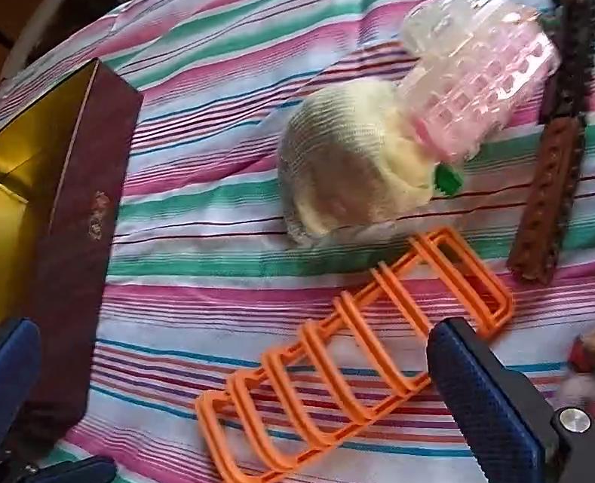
range to the orange rack at x=356, y=355 (meters):
0.188
the brown comb at x=559, y=136 z-depth (meters):
0.156
measured distance the brown comb at x=559, y=136 to the rolled beige sock at x=348, y=166 (meters):
0.086
the rolled beige sock at x=348, y=166 depth (meters):
0.175
the spot at x=513, y=50 depth value (meters):
0.153
